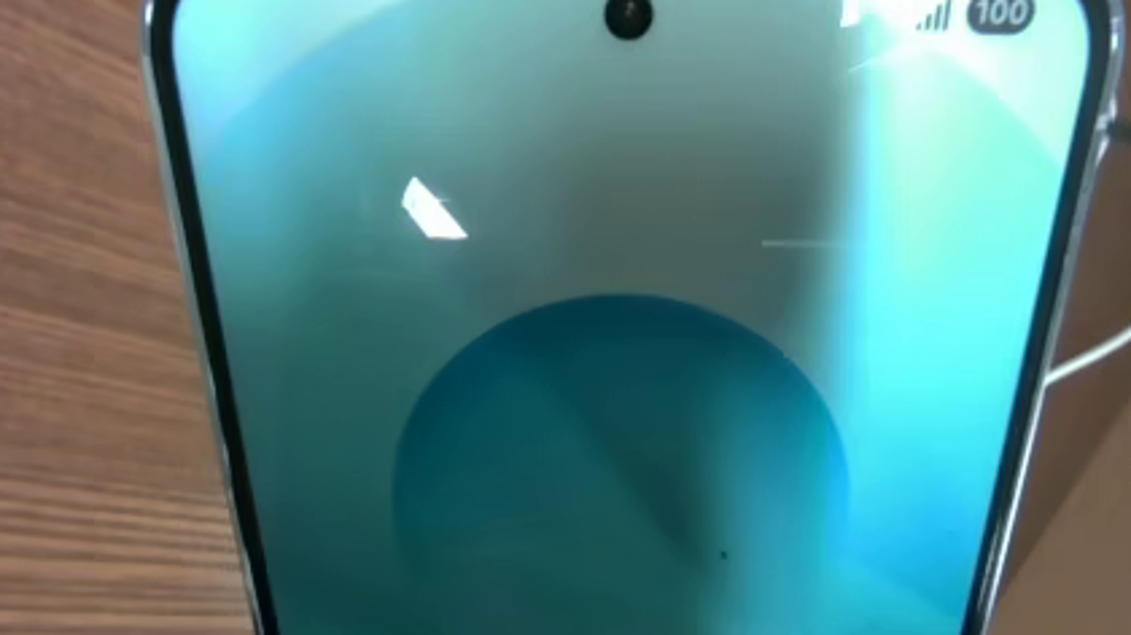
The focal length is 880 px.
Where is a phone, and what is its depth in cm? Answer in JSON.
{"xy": [626, 195], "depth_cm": 6.8}
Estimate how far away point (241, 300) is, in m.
0.071
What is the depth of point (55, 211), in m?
0.202
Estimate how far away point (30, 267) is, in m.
0.204
